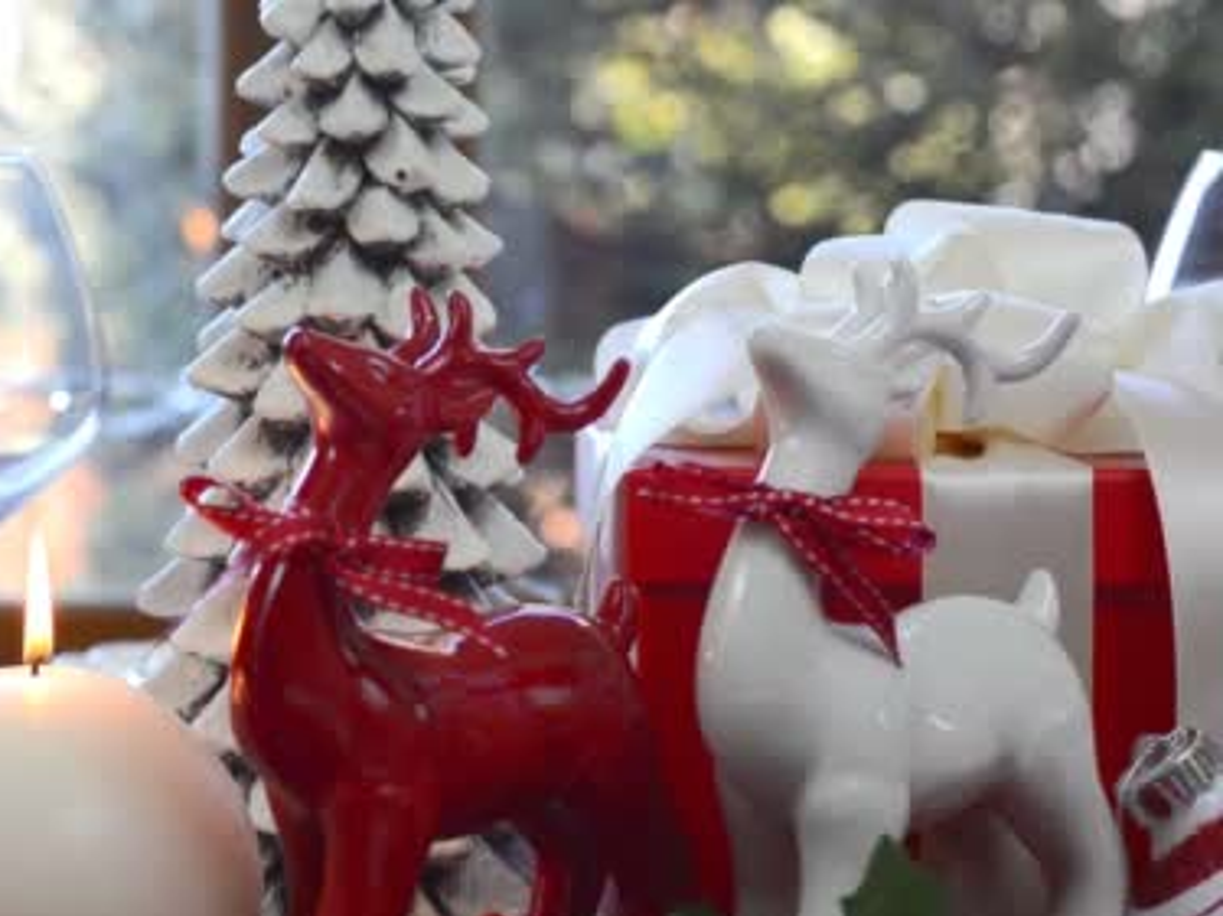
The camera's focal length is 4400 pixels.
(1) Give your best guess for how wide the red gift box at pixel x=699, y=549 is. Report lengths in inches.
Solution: Approximately 5.3 in.
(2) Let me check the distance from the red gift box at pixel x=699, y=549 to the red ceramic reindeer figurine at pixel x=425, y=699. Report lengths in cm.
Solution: Approximately 11.7 cm.
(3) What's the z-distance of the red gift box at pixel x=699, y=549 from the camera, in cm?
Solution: Approximately 109.5 cm.
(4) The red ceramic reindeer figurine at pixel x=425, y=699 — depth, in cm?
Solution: Approximately 100.9 cm.
